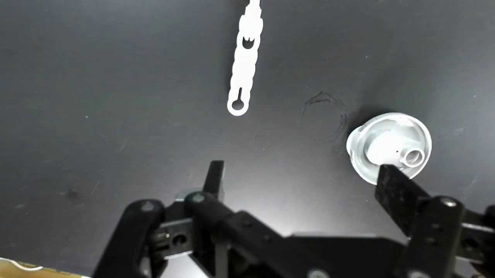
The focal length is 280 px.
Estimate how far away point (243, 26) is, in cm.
26.7
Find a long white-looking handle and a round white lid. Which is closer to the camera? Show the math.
Long white-looking handle: pixel (243, 66), depth ≈ 28.1 cm
Round white lid: pixel (398, 142), depth ≈ 32.3 cm
Depths: 28.1 < 32.3
Closer to the camera: long white-looking handle
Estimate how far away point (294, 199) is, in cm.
35.5
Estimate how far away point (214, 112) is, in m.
0.303
